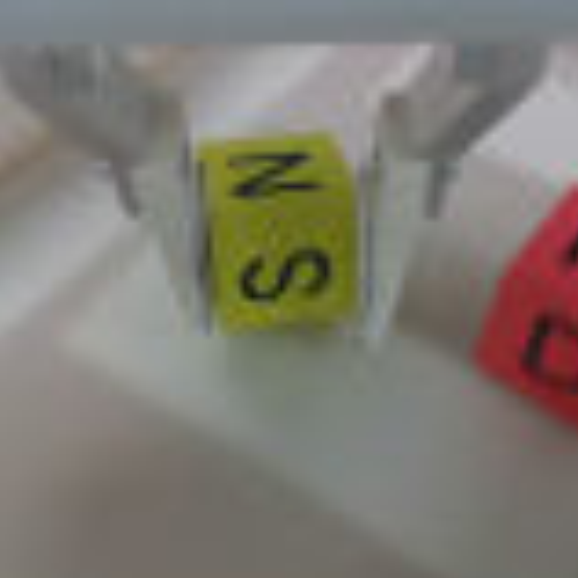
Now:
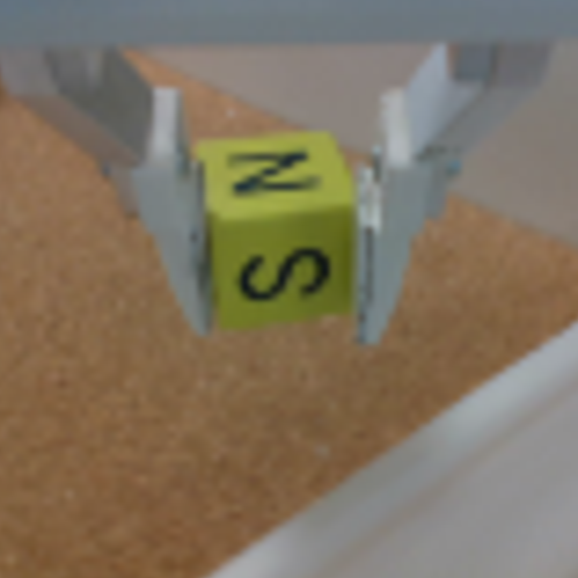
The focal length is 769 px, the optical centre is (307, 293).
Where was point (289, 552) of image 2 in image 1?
out of view
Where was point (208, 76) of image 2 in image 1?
out of view
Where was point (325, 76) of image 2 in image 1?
out of view
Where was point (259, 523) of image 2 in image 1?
out of view
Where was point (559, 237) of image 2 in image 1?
out of view
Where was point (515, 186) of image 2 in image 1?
out of view
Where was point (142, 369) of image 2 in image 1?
out of view
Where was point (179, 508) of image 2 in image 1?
out of view
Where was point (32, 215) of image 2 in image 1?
out of view
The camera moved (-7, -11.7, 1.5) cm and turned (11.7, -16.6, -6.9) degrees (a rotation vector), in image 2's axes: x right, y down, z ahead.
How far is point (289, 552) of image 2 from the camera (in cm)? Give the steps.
Same point in image 1: out of view, so can't triangulate
Estimated depth ≈ 18.9 cm
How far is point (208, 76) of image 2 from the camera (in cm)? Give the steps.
Same point in image 1: out of view, so can't triangulate
Estimated depth ≈ 56.2 cm
